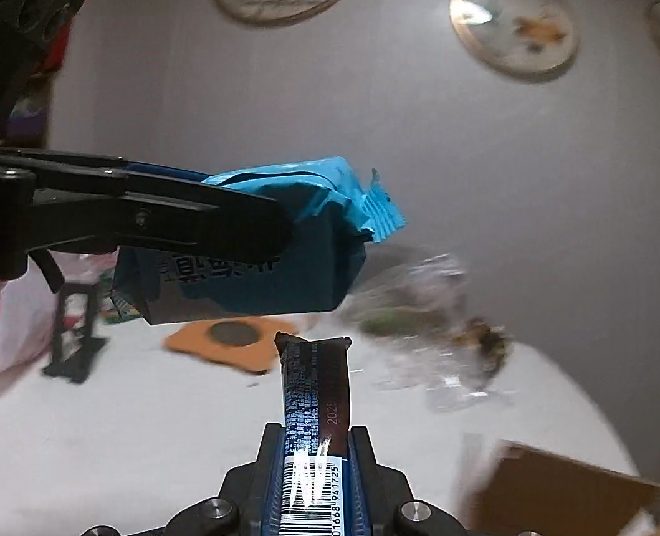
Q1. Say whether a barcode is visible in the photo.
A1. Yes, a barcode is visible.

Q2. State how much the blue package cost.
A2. I can't tell the blue package's price from the photo.

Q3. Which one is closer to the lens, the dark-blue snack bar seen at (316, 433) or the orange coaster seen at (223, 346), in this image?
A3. The dark-blue snack bar is closer to the camera.

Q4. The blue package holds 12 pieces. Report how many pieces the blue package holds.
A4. 12 pieces

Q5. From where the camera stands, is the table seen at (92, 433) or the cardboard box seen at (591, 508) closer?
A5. The cardboard box is nearer the lens.

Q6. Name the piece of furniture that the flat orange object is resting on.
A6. the white table

